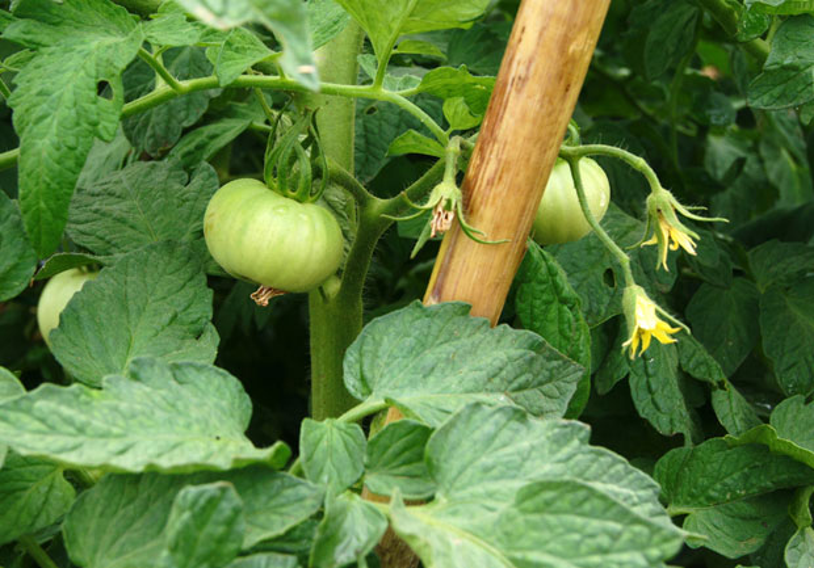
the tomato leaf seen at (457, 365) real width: 4.6 cm
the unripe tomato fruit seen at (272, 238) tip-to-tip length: 5.8 cm
